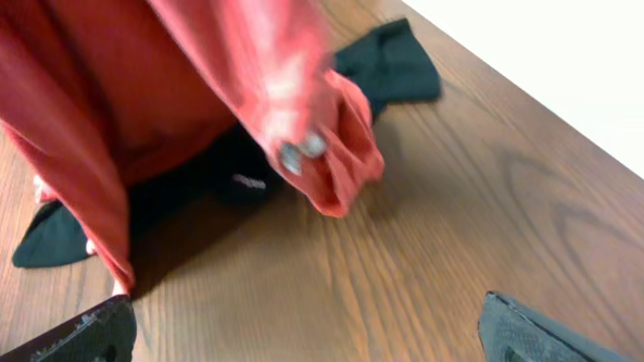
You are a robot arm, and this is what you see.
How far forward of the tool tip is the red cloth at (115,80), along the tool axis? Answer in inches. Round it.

11 inches

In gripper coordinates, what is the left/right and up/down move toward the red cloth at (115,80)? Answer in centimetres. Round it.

left: 18 centimetres / up: 3 centimetres

